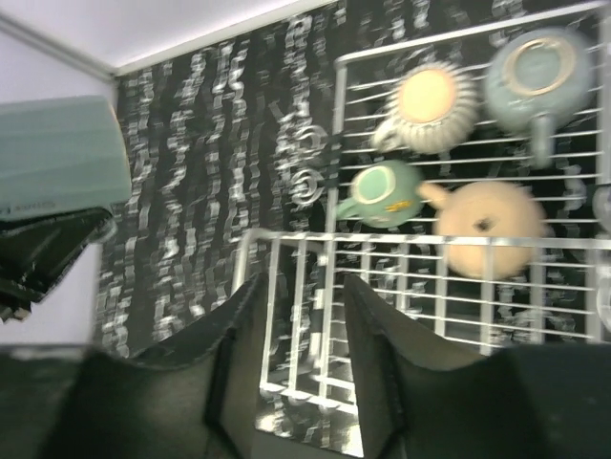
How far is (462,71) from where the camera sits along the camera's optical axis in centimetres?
50.6

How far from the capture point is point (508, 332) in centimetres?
44.4

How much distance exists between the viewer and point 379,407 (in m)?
0.072

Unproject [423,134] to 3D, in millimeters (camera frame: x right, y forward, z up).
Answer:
(122, 400, 106)

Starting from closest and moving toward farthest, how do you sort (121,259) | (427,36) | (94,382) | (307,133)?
(94,382) < (427,36) < (307,133) < (121,259)

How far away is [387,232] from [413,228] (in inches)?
1.45

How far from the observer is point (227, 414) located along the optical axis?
73 millimetres

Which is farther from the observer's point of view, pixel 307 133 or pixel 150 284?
pixel 150 284

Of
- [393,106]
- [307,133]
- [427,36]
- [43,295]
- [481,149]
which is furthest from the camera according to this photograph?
[307,133]

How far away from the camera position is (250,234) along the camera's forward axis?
351 mm

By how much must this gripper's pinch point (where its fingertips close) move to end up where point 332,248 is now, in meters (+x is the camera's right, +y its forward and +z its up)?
(0.037, 0.415, -0.002)

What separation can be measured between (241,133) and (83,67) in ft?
1.619

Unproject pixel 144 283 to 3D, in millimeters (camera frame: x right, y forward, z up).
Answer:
(-338, 764, -102)

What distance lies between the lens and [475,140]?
0.479m

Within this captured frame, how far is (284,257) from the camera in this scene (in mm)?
609

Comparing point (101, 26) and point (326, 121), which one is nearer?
point (326, 121)

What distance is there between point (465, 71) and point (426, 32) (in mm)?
89

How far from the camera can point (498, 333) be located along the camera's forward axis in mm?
448

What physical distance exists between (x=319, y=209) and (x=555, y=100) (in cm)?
33.7

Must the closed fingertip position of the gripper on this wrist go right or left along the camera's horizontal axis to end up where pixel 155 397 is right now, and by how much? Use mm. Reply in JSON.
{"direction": "left", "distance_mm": 18}

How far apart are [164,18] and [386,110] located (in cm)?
49.8

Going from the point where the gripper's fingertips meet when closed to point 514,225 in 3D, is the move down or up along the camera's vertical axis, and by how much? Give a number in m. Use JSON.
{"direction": "up", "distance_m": 0.027}

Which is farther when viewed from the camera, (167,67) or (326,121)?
(167,67)

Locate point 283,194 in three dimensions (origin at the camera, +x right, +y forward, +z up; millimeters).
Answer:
(-44, 624, 65)

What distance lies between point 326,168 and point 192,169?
1.122ft

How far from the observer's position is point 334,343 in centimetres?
55.0

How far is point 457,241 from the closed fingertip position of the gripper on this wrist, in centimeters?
19.4
